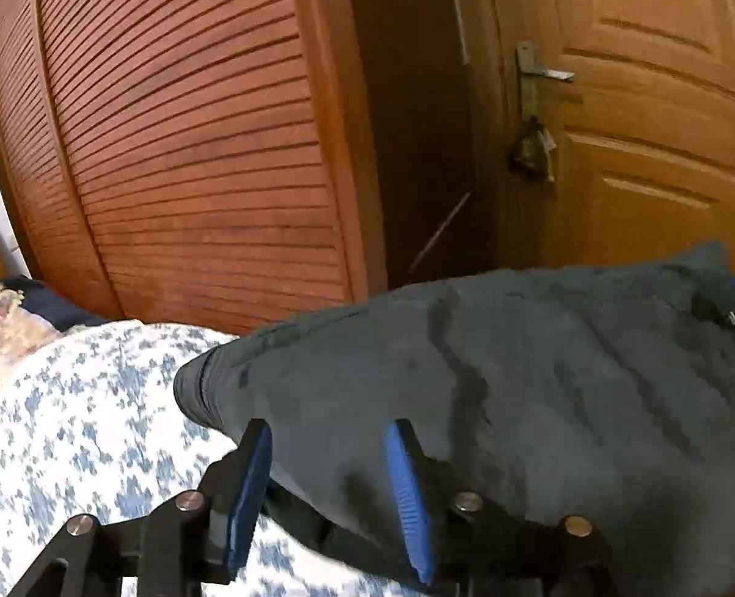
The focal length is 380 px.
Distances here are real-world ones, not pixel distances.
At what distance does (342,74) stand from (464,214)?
518mm

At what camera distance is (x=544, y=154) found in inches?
30.08

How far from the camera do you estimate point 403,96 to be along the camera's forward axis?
1.532 ft

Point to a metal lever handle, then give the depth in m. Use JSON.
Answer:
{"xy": [544, 72], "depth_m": 0.661}

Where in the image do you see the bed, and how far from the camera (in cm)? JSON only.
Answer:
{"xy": [34, 478], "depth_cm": 31.0}

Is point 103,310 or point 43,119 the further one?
point 103,310

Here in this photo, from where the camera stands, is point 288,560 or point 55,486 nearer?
point 288,560

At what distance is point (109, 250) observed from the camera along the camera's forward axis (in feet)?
2.21

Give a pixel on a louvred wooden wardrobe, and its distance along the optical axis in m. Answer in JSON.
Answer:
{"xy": [193, 130], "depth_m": 0.437}

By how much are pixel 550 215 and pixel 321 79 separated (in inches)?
27.11

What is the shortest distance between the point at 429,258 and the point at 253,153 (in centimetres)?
33.8

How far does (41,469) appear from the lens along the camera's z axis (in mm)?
321

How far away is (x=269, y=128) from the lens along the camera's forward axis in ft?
1.31

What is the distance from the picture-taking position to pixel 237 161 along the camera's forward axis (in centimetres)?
43.9

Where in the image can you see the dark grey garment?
(523,393)

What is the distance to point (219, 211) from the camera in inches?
19.46

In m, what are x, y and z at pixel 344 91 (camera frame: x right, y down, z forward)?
(-0.019, -0.219, 0.356)

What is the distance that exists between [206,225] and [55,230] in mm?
663

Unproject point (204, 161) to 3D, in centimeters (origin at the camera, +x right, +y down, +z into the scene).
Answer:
(-21.6, -19.3, 45.8)

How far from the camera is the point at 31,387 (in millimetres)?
428

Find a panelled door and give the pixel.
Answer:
(663, 130)

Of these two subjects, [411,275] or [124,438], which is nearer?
[124,438]
